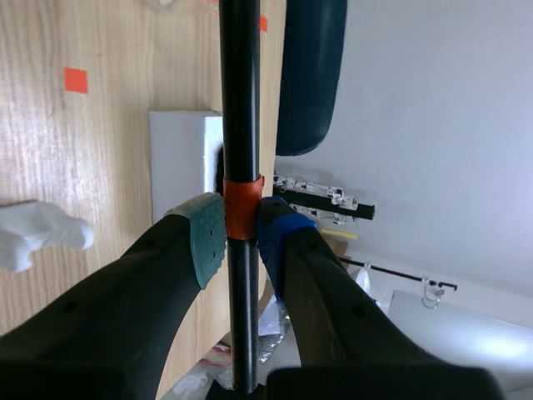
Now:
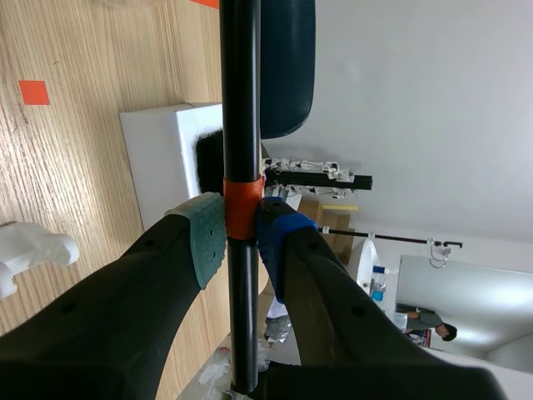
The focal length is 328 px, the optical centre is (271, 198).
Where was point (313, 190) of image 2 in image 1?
[315, 213]
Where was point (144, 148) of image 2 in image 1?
[168, 148]
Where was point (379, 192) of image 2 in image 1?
[379, 223]
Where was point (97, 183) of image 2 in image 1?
[118, 175]
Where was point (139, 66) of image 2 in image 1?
[174, 69]
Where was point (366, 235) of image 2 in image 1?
[362, 265]
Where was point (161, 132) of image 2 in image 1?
[187, 135]
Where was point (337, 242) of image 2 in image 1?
hidden
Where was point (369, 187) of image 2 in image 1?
[370, 217]
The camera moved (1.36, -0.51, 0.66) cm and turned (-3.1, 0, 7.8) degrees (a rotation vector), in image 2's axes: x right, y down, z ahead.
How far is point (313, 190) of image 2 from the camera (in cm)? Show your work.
In image 1: (315, 213)
Lens distortion: small
With the camera's turn undone = (315, 213) rotated by (3.1, 0, -7.8) degrees = (315, 189)
Disparity in x = 315 - 313 = 2 px, too small to triangulate
Estimated depth ≈ 213.7 cm
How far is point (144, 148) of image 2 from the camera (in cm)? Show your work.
In image 1: (168, 148)
Lens distortion: small
With the camera's turn undone = (168, 148) rotated by (3.1, 0, -7.8) degrees = (160, 144)
Disparity in x = 160 - 144 = 16 px
Pixels from centre = 160 - 271 = -111 px
Depth = (focal length * move right - pixels from centre * move ahead) / disparity = (328 * 1.36 - (-111) * 0.66) / 16 = (446.08 - (-73.26)) / 16 = 519.34 / 16 = 32.5 cm
